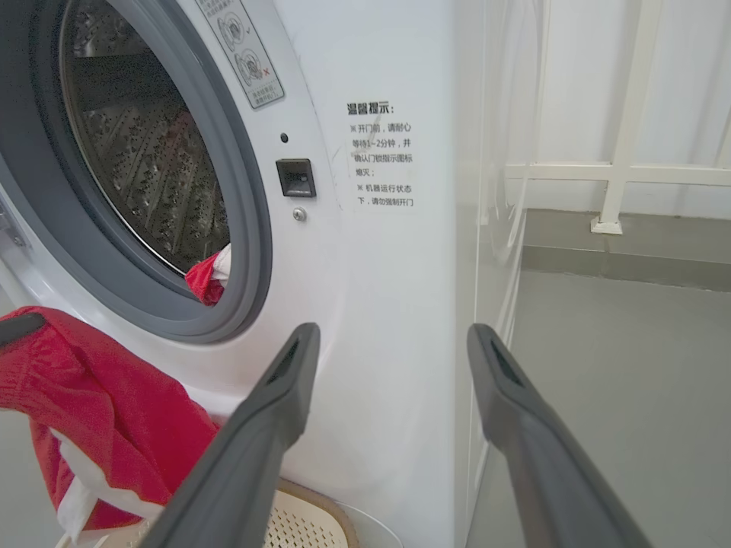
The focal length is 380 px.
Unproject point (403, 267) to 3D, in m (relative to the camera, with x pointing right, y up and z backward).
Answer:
(0.019, 0.003, -0.190)

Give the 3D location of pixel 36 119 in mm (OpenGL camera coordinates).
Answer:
(-325, 154, -360)

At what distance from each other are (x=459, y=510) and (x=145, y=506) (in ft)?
0.80

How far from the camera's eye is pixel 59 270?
416 mm

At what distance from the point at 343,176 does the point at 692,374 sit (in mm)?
738

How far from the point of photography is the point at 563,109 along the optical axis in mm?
850

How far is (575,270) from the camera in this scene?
86.6 centimetres

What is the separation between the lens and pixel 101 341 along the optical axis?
26.3cm

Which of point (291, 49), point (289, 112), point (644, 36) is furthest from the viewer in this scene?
point (644, 36)

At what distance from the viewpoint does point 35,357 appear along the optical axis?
0.23 m

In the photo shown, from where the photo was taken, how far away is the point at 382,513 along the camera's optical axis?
1.117 ft

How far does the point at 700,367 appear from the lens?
601 millimetres

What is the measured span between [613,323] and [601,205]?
34.7 cm

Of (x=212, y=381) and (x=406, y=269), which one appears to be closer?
(x=406, y=269)

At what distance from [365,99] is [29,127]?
1.290 ft

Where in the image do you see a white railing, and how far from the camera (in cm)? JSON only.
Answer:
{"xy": [626, 176], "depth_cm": 82.6}

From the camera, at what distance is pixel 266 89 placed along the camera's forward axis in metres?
0.19

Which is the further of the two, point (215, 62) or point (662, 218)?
point (662, 218)
